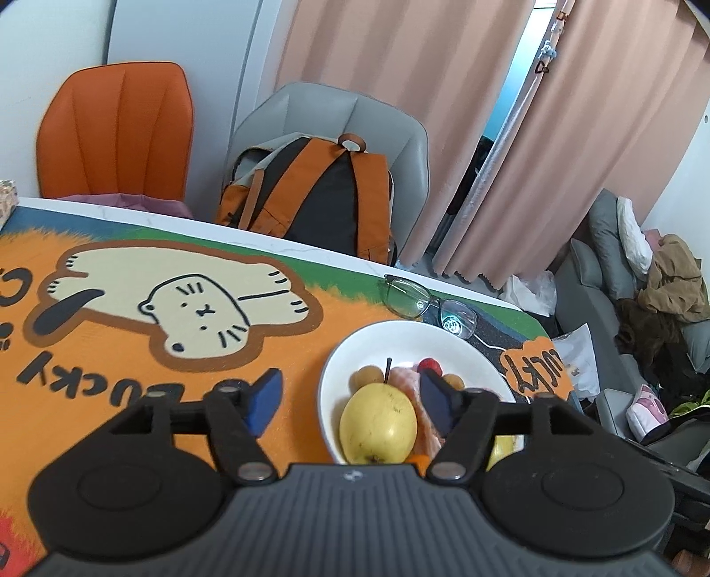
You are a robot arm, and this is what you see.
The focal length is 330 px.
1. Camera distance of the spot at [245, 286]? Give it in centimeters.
36.4 cm
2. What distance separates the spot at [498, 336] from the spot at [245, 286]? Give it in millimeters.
348 mm
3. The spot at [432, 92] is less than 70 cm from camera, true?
No
